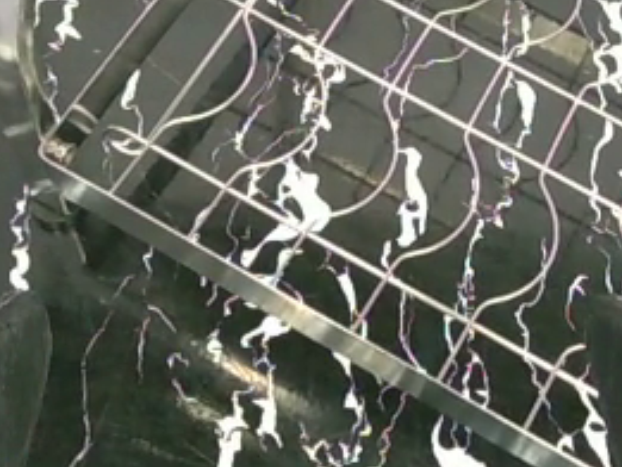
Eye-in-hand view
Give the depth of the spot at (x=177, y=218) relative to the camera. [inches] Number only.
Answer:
17.1
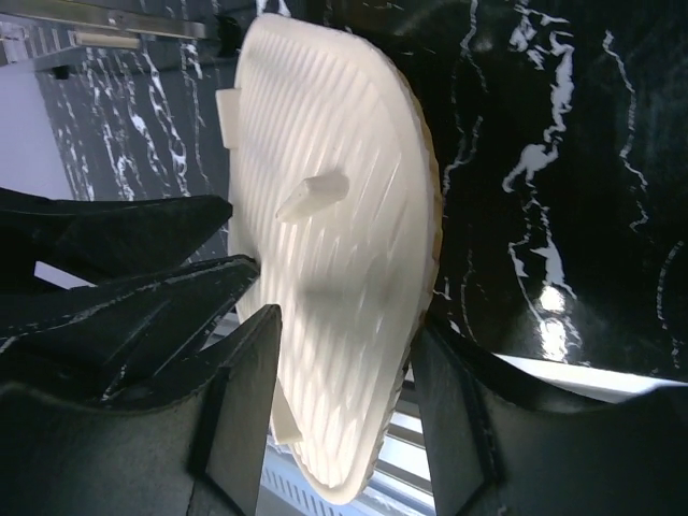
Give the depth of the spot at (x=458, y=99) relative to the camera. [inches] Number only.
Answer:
6.4
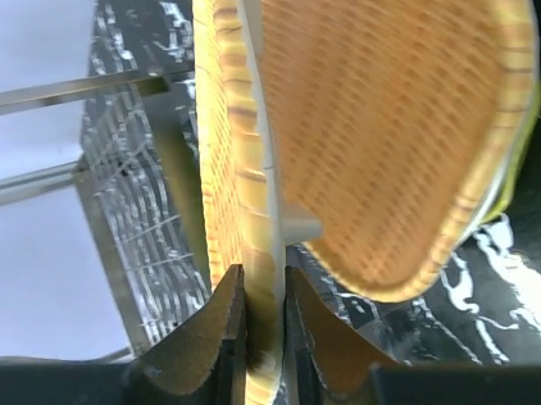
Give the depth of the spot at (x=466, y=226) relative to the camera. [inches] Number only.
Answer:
8.4
